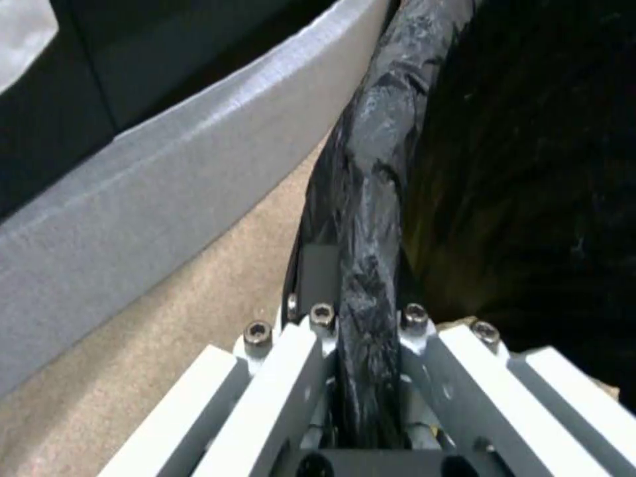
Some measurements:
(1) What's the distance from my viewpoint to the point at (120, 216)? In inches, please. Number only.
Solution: 15.1
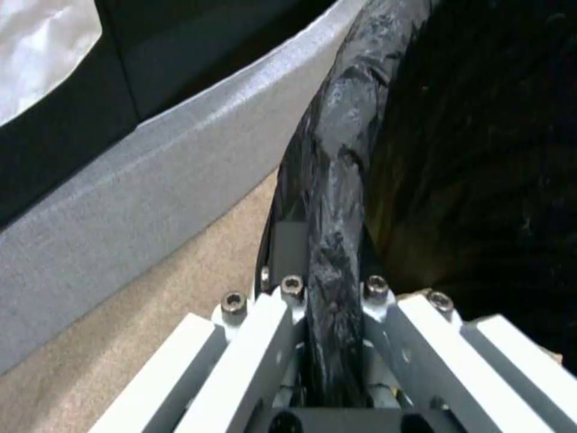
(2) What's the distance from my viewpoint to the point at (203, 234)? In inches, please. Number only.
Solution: 21.0
